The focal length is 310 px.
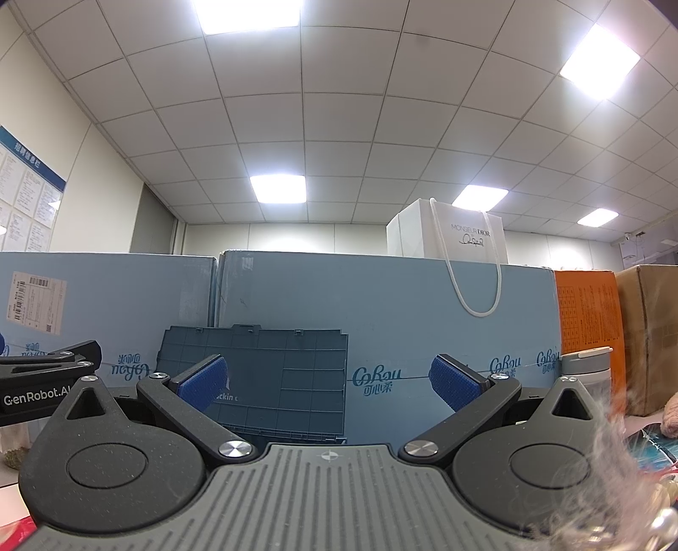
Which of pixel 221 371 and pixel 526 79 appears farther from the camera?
pixel 526 79

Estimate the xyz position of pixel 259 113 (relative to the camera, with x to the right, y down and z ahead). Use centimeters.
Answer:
(-52.6, -132.2, 220.8)

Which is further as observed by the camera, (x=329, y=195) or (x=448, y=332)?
(x=329, y=195)

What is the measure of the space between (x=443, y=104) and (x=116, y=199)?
10.029 feet

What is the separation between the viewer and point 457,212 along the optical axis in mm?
412

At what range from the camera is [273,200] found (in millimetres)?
3656

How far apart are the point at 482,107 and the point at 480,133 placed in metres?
0.361

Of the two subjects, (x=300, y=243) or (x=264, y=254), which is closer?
(x=264, y=254)

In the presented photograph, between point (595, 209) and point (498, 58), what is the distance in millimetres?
3258

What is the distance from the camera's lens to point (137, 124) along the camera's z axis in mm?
2123

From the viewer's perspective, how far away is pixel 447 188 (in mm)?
3312

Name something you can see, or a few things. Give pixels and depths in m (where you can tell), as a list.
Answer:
- grey-lidded jar [587, 369]: 0.296 m
- brown carton [653, 331]
- white paper bag [456, 237]: 0.401 m
- orange box [589, 322]: 0.403 m

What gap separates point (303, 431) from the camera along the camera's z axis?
24.6 cm

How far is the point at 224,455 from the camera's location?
54 millimetres

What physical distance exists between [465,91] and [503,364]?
2.267 meters

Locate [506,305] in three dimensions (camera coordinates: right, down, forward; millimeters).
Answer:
(233, 31, 365)

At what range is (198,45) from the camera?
147.3 centimetres

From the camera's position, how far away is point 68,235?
74.04 inches
